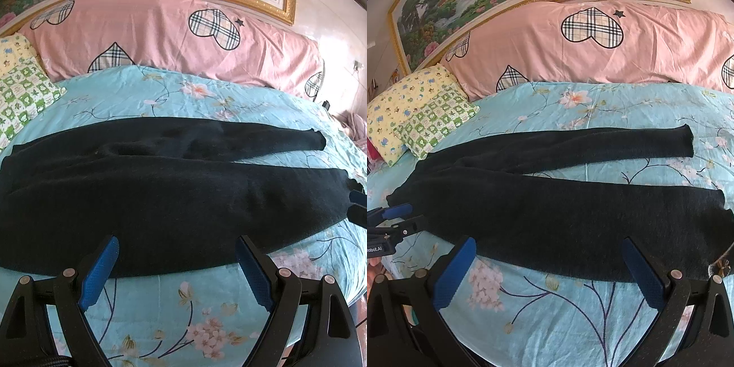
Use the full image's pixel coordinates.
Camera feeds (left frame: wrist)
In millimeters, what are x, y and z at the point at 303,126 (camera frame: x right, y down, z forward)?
(357, -172, 404)

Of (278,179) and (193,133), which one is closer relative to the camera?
(278,179)

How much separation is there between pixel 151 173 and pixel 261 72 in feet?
2.09

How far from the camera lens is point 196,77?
1.722ft

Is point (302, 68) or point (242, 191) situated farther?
point (302, 68)

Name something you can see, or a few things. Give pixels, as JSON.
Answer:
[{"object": "green checked pillow", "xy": [8, 110]}]

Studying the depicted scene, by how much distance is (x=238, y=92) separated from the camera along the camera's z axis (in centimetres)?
50.3

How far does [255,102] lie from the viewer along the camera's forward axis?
0.46 metres

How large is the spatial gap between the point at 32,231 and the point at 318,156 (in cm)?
51.8

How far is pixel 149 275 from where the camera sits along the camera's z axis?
0.464ft

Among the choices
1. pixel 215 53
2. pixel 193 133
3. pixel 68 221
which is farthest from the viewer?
pixel 215 53

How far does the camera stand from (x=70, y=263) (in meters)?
0.13

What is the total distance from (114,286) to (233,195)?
6.42 inches

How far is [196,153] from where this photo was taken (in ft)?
0.85

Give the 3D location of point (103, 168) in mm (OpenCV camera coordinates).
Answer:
(-101, -20, 203)

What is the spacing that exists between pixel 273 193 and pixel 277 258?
8.5cm

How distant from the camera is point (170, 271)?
145 mm

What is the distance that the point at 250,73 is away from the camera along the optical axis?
53.5 cm
